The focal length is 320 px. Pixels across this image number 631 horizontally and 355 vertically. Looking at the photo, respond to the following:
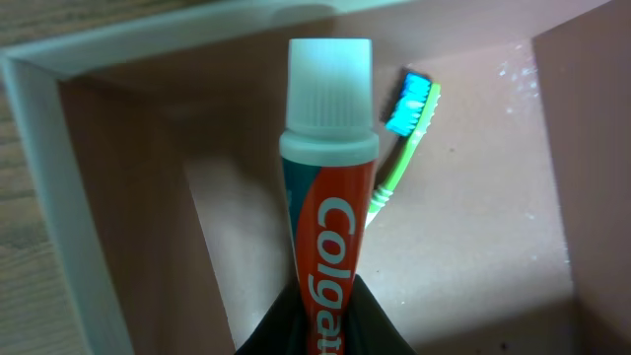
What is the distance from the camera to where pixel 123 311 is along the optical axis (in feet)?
0.249

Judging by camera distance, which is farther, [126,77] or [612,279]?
[612,279]

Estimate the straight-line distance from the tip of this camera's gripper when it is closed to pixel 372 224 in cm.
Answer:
7.5

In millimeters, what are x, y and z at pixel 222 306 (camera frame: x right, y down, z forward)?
(-46, 62, 154)

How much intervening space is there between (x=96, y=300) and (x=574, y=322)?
0.763 feet

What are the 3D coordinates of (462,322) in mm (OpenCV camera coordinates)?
(79, 79, 174)

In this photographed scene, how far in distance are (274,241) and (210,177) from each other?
0.143 ft

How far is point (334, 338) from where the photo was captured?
0.071 meters

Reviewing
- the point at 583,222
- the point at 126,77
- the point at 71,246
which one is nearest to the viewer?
the point at 71,246

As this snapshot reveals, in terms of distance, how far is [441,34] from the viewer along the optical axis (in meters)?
0.118

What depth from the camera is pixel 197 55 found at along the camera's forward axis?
84mm

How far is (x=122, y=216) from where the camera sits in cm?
8.6

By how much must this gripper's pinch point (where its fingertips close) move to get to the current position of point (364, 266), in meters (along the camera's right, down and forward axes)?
(0.025, 0.012, 0.070)

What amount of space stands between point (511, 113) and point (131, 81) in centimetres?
17.4

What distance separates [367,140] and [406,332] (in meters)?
0.147

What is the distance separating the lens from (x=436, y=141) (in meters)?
0.165

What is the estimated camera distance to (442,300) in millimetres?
172

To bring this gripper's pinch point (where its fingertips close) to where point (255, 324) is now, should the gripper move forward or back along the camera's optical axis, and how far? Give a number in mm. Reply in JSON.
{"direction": "back", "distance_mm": 30}

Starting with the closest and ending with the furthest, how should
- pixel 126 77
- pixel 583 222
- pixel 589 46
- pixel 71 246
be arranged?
pixel 71 246 → pixel 126 77 → pixel 589 46 → pixel 583 222

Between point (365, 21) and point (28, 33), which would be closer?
point (365, 21)

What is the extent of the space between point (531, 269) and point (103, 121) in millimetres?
210

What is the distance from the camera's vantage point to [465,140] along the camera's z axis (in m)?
0.167

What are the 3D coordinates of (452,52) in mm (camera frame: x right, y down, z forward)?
(66, -62, 158)

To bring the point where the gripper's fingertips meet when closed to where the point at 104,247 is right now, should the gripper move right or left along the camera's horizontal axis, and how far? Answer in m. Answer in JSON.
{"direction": "left", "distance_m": 0.049}

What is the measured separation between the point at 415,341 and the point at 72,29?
22.6cm

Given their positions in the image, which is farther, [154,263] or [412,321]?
[412,321]

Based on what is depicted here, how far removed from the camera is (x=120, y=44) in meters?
0.066
